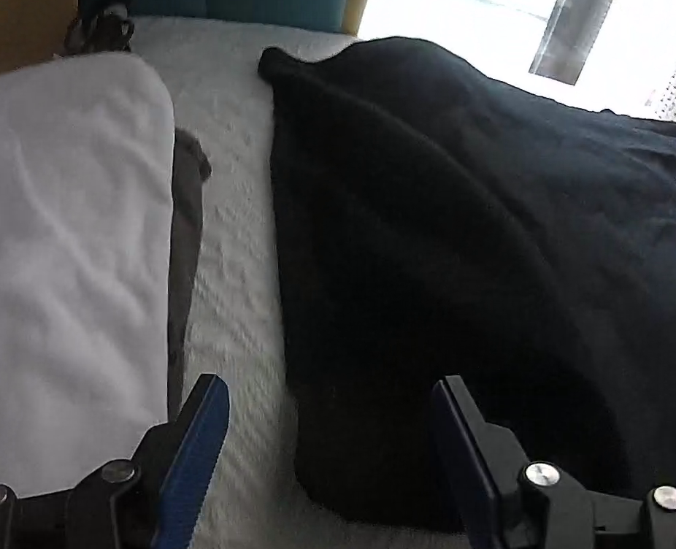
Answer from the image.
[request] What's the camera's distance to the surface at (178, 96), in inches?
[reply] 9.9 inches
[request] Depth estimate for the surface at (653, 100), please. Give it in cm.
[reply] 45.1 centimetres
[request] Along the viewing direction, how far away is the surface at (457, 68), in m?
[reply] 0.286 metres
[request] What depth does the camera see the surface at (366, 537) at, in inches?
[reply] 4.8 inches
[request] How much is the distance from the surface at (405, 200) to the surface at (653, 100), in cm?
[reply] 50.8 centimetres
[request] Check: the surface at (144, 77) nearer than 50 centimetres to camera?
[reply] yes
